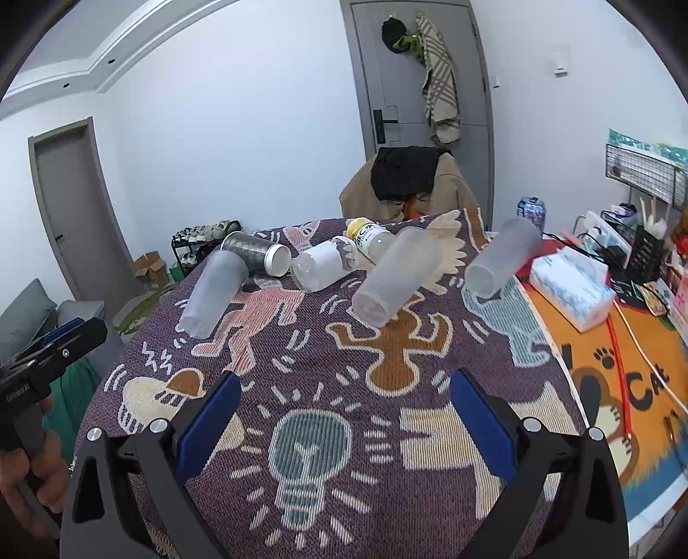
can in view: Yes
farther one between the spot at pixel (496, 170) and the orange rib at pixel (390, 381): Orange rib not visible
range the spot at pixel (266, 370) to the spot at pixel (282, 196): 1746 mm
